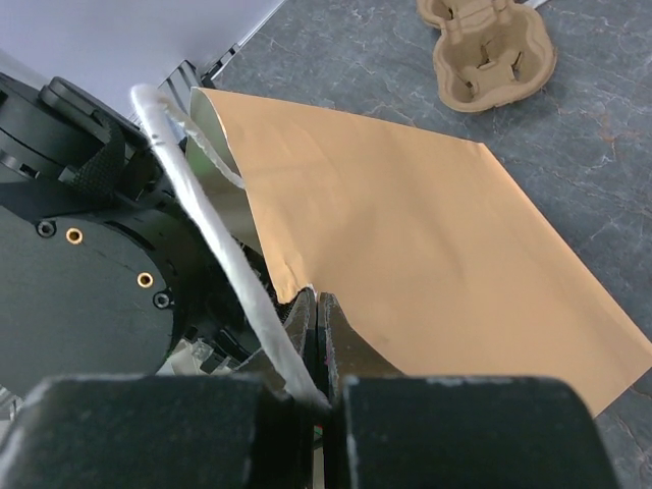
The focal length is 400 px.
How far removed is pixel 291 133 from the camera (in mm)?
202

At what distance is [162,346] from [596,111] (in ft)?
1.405

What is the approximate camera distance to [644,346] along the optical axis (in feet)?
0.977

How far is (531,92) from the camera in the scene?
1.185 feet

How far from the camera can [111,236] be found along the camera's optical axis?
0.360ft

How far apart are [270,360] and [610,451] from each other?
1.163 feet

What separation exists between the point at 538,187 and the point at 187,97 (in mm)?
557

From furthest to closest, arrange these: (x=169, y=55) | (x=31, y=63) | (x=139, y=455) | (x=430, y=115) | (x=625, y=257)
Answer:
(x=169, y=55) > (x=31, y=63) > (x=430, y=115) > (x=625, y=257) > (x=139, y=455)

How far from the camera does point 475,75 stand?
0.429 meters

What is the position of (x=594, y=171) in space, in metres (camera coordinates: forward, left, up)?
(0.361, -0.248, 0.068)

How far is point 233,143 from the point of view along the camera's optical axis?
0.170m

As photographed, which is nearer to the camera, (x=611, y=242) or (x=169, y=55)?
(x=611, y=242)

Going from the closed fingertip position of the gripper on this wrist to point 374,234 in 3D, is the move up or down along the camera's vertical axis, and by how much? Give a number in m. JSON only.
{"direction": "up", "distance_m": 0.026}

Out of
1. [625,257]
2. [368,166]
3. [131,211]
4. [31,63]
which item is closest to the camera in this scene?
[131,211]

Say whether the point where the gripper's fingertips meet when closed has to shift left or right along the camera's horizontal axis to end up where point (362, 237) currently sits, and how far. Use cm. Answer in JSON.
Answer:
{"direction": "right", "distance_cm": 2.1}

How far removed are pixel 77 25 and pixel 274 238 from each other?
2.080 feet

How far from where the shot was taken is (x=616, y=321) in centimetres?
30.4

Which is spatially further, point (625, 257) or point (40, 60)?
point (40, 60)

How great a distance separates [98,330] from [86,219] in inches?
1.25

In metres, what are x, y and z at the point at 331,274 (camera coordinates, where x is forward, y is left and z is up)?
(0.167, -0.003, -0.012)

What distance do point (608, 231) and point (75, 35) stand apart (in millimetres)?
730

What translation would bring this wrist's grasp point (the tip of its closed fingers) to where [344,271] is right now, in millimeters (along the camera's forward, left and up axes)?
(26, -11, 9)

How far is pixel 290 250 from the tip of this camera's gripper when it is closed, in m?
0.023

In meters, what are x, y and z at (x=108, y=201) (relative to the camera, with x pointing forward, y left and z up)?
(0.159, 0.087, 0.018)

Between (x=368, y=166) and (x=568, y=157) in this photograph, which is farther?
(x=568, y=157)

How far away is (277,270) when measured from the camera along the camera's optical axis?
0.146m

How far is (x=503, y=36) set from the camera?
40.4cm
